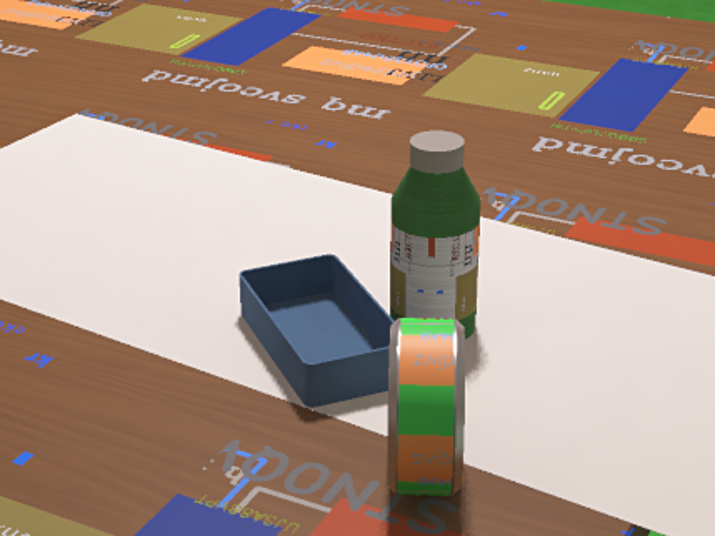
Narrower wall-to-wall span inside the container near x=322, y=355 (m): 0.059
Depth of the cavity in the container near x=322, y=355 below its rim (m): 0.026
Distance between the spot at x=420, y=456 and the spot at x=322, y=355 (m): 0.170
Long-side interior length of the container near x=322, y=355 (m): 0.113
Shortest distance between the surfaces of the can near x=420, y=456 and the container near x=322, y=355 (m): 0.038
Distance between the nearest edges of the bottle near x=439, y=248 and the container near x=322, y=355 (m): 0.013
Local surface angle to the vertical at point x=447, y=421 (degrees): 23
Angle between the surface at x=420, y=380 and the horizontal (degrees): 41
